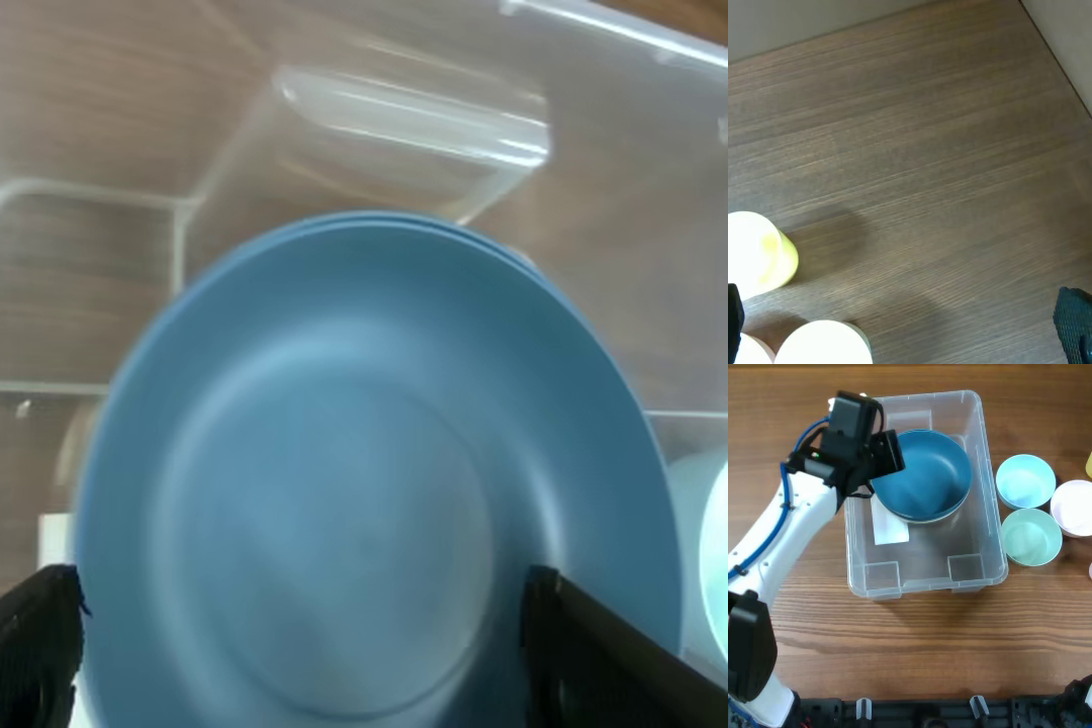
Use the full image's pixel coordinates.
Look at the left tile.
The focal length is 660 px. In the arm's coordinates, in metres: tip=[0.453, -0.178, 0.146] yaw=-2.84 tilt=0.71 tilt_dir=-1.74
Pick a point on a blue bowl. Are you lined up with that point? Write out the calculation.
Blue bowl: at (362, 504)
Where the gripper would land if lowered vertically: (162, 528)
Offset right in the picture ≈ 0.076 m
Offset up in the picture ≈ 0.007 m
Picture right, in the arm's axes = (cos(yaw), sin(yaw)) = (cos(-2.84), sin(-2.84)) = (-0.955, -0.297)
Picture up, in the arm's axes = (-sin(yaw), cos(yaw)) = (0.297, -0.955)
Move = offset right * picture right + offset up * picture up = 0.076 * (-0.955, -0.297) + 0.007 * (0.297, -0.955) = (-0.071, -0.029) m
Target = tip + move = (0.453, -0.178) + (-0.071, -0.029) = (0.382, -0.207) m
Distance to move = sqrt((-0.071)^2 + (-0.029)^2) = 0.077 m
Lined up (within 0.02 m)? 0.077 >= 0.02, so no
